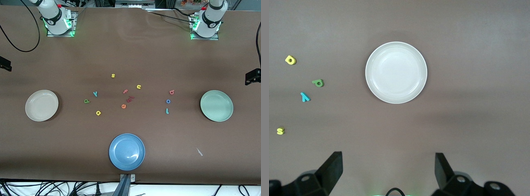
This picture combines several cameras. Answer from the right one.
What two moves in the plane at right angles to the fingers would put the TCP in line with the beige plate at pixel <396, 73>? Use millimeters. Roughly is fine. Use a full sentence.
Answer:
The alignment correction needed for the beige plate at pixel <396, 73> in the gripper frame is 1 millimetre right and 101 millimetres up.
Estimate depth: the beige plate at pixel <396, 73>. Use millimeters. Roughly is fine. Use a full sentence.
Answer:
The photo places the beige plate at pixel <396, 73> at a depth of 525 millimetres.
